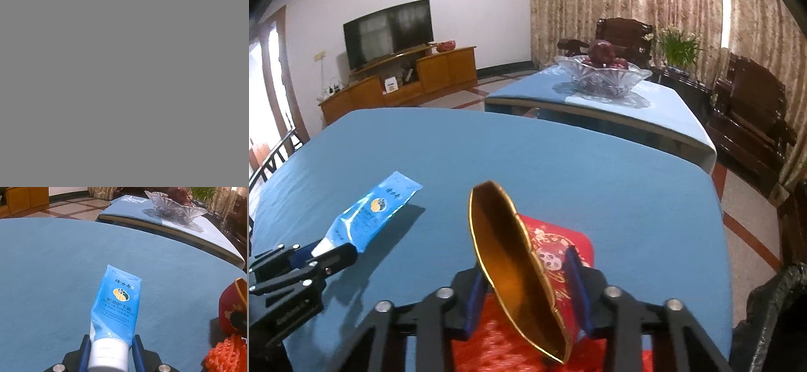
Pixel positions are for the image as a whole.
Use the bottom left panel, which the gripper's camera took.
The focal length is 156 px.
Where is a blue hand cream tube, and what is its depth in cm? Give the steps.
Pixel: (115, 311)
Edge pixels: (90, 320), (135, 327)
Apparent size = sqrt((135 - 90)^2 + (327 - 320)^2) = 46 px
True size: about 3.6 cm
Distance from the camera = focal length * true size / apparent size = 156 * 3.6 / 46 = 12.2 cm
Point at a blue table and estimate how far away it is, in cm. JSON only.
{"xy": [10, 288], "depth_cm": 19.3}
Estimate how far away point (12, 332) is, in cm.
14.8
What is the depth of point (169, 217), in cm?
49.8
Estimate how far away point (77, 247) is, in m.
0.279
